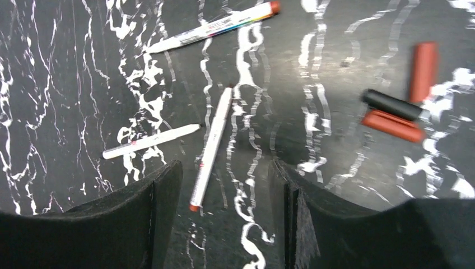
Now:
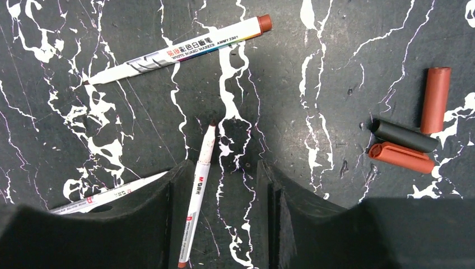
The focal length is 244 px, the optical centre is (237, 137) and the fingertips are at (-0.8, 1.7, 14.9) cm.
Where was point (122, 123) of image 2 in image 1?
[165, 84]
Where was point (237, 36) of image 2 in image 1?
[252, 16]
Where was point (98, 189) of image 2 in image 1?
[141, 136]
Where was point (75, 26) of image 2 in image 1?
[145, 12]
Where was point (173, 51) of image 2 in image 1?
[206, 27]
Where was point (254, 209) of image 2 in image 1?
[257, 166]
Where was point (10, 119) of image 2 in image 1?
[94, 78]
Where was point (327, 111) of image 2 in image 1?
[325, 81]
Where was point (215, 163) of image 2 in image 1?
[228, 121]
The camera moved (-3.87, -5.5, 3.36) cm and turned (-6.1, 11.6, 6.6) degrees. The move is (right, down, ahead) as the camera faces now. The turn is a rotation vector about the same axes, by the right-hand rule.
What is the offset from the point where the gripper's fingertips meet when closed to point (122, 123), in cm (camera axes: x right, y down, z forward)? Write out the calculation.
Same point in image 1: (165, 84)
Lens distortion: small
Without the rotation = (165, 84) rotated by (6.1, -11.6, -6.6) degrees = (96, 63)
Disparity in y = 63 − 123 = -60 px
Pixels from centre = 63 − 137 = -74 px
Depth = (focal length × move down − pixels from centre × move ahead) ÷ disparity = (244 × (-5.5) − (-74) × 3.36) ÷ (-60) = (-1342 − (-248.64)) ÷ (-60) = -1093.36 ÷ (-60) = 18.2 cm
Right of the camera = (x − centre x) × depth ÷ focal length = (122 − 237) × 18.2 ÷ 244 = -8.6 cm
Down from the camera = (y − centre y) × depth ÷ focal length = (123 − 137) × 18.2 ÷ 244 = -1.0 cm
Offset = (right, down, depth) − fingertips = (-8.6, -1.0, 18.2) − (-0.8, 1.7, 14.9) = (-7.8, -2.7, 3.3) cm
Between the fingers? no
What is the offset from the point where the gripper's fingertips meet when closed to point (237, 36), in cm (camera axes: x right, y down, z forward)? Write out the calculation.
Same point in image 1: (252, 16)
Lens distortion: small
Without the rotation = (252, 16) rotated by (6.1, -11.6, -6.6) degrees = (185, -18)
Disparity in y = -18 − 36 = -54 px
Pixels from centre = -18 − 137 = -155 px
Depth = (focal length × move down − pixels from centre × move ahead) ÷ disparity = (244 × (-5.5) − (-155) × 3.36) ÷ (-54) = (-1342 − (-520.8)) ÷ (-54) = -821.2 ÷ (-54) = 15.2 cm
Right of the camera = (x − centre x) × depth ÷ focal length = (237 − 237) × 15.2 ÷ 244 = 0.0 cm
Down from the camera = (y − centre y) × depth ÷ focal length = (36 − 137) × 15.2 ÷ 244 = -6.3 cm
Offset = (right, down, depth) − fingertips = (0.0, -6.3, 15.2) − (-0.8, 1.7, 14.9) = (0.8, -8.0, 0.3) cm
Between the fingers? no
